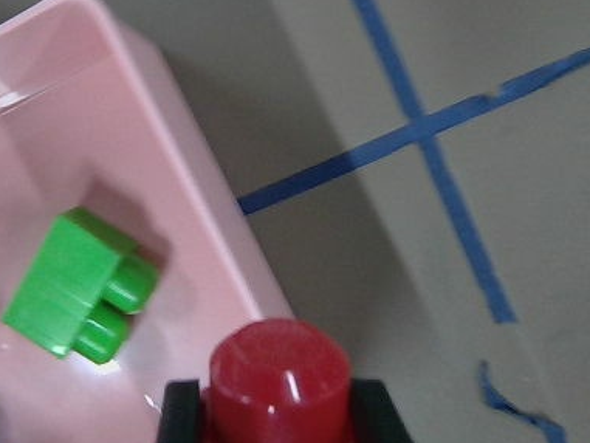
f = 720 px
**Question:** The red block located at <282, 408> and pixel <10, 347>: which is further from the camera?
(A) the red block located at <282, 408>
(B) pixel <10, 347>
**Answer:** (B)

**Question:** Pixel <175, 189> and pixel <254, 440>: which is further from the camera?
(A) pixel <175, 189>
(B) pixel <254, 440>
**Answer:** (A)

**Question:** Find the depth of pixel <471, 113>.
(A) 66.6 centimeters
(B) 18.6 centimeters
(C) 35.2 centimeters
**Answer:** (C)

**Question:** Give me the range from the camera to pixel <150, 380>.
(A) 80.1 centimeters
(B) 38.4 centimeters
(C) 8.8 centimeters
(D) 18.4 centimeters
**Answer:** (B)

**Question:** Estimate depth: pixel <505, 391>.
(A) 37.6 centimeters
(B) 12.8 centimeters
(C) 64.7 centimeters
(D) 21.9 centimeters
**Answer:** (A)

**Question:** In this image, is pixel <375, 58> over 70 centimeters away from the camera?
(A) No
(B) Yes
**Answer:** (A)

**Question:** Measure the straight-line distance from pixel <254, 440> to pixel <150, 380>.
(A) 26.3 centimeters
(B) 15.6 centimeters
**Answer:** (A)

